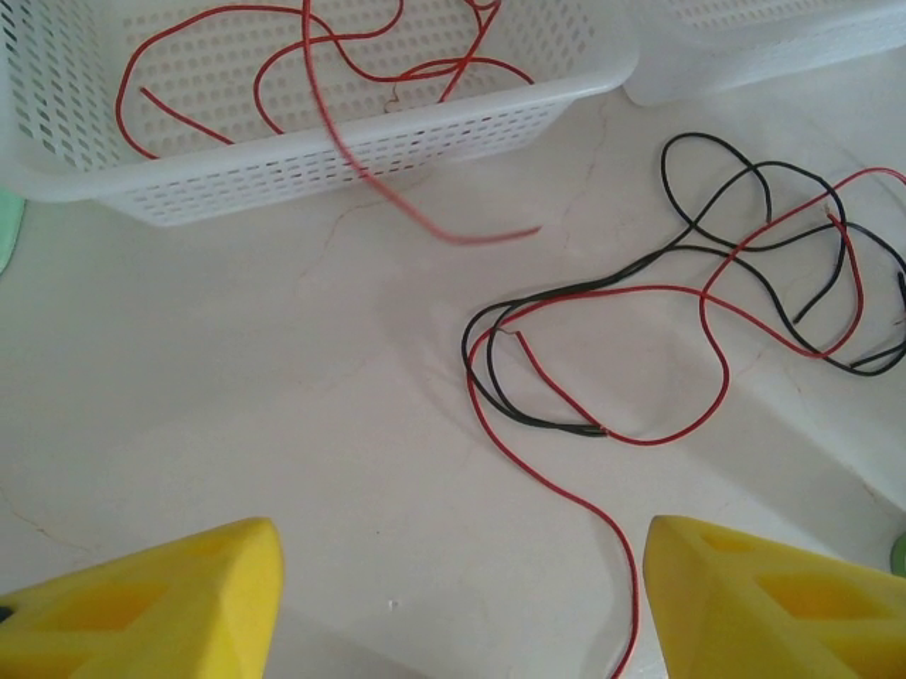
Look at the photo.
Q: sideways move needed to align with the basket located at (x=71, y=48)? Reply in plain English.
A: Estimate: 24.3 cm to the left.
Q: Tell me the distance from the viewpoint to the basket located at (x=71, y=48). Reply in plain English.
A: About 34.5 cm from the camera.
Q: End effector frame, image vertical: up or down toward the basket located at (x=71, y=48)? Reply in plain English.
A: Move up in the image.
